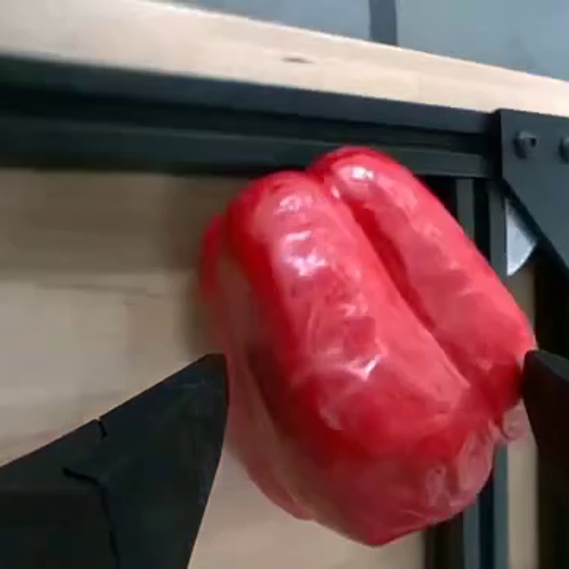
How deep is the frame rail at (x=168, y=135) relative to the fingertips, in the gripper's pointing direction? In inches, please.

Still 1.3 inches.

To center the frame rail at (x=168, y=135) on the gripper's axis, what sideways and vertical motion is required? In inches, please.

In the gripper's frame, pointing the fingers straight at the frame rail at (x=168, y=135) calls for a shift of 2.0 inches left and 1.8 inches up.

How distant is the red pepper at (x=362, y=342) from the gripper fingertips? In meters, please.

The gap is 0.017 meters.

